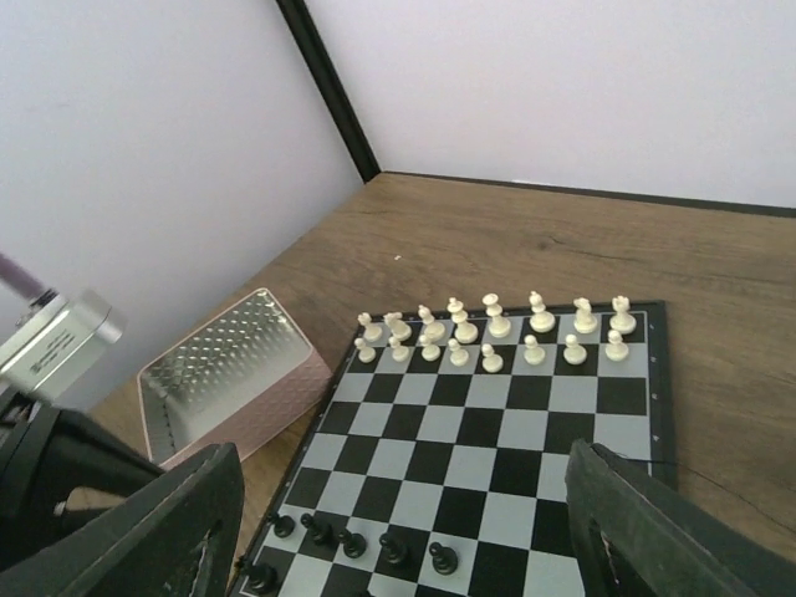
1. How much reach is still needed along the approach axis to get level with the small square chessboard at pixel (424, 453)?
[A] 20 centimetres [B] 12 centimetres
A
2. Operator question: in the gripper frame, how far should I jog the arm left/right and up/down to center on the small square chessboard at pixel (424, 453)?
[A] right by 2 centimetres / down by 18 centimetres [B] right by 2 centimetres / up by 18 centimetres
A
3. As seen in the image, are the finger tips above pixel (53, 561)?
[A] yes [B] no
A
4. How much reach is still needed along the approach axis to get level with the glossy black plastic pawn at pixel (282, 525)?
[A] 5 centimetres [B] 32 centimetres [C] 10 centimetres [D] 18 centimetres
D
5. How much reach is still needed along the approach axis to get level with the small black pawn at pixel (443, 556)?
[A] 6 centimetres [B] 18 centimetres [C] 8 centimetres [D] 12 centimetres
D
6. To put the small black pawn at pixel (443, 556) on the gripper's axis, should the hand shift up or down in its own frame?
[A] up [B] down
B
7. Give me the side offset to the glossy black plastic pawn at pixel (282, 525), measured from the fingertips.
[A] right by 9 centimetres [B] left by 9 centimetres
B
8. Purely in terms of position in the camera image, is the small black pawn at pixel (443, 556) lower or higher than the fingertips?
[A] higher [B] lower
B
